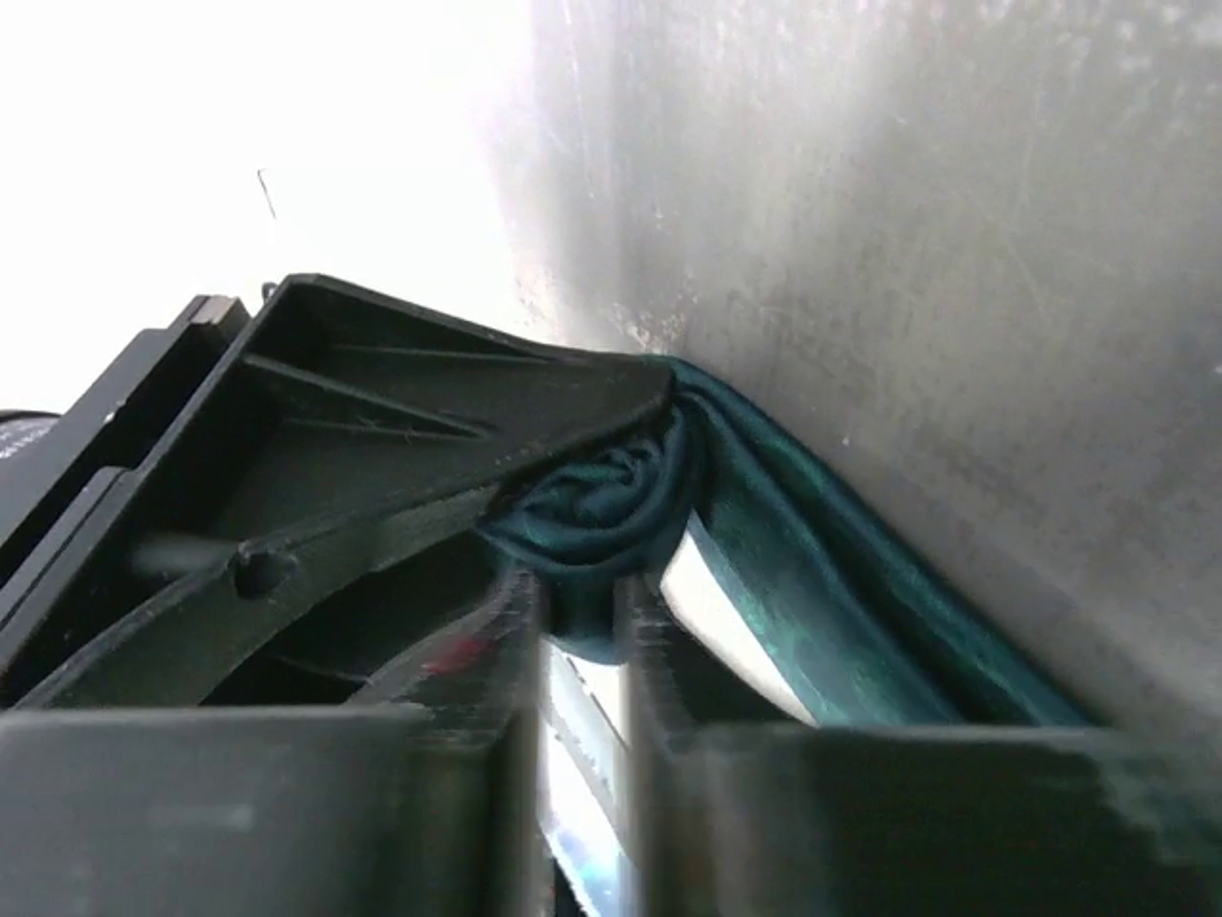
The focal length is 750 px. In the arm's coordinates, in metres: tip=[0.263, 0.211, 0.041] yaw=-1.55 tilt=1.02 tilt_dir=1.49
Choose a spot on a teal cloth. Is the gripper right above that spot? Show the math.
Teal cloth: pixel (875, 644)
Going straight down, the gripper lands at: (690, 518)
Gap right in the picture ≈ 0.046 m
Gap up in the picture ≈ 0.015 m (measured in the arm's xy plane; from this camera angle, the point appears below the landing spot)
Picture right, in the arm's axes = (cos(yaw), sin(yaw)) = (cos(-1.55), sin(-1.55)) = (0.021, -1.000)
Picture up, in the arm's axes = (-sin(yaw), cos(yaw)) = (1.000, 0.021)
Move = gap right × picture right + gap up × picture up = 0.046 × (0.021, -1.000) + 0.015 × (1.000, 0.021) = (0.016, -0.046) m
New position = tip + move = (0.263, 0.211) + (0.016, -0.046) = (0.279, 0.165) m
Distance to move = √(0.016² + (-0.046)²) = 0.049 m
Lined up (within 0.02 m)? 0.049 ≥ 0.02, so no
